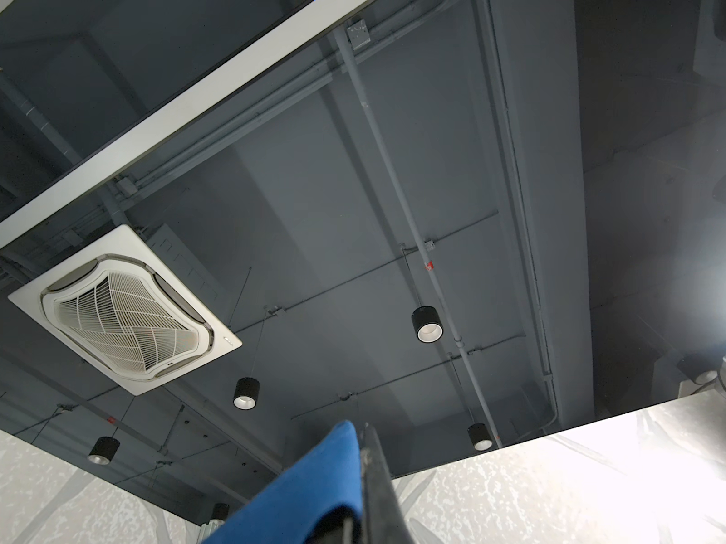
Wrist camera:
Can you tell how far pixel <76, 104> is from the camera?
=> 1.96m
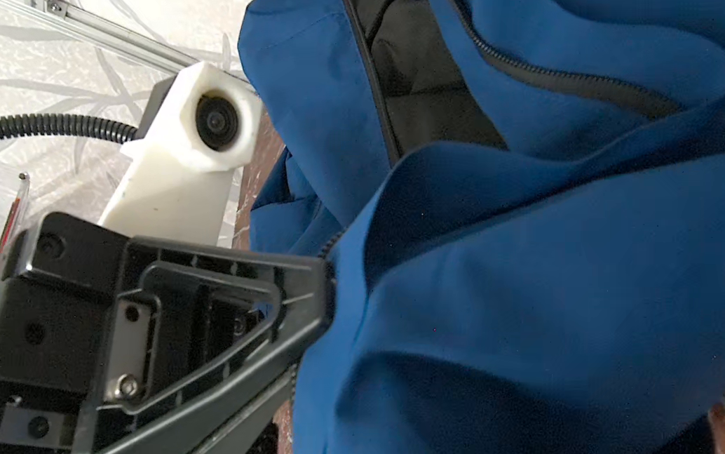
Can you tell how far pixel <289, 339> is from the camera?
=> 0.11m
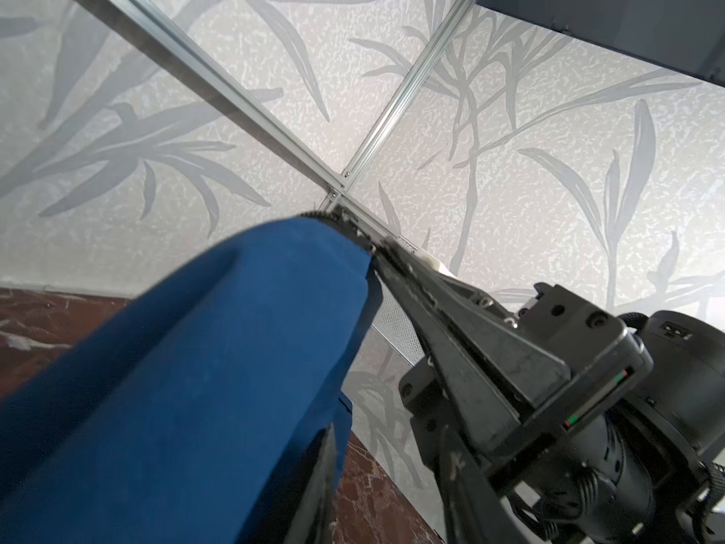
Can you tell how far pixel <674, 225> is from the camera?
=> 0.52m
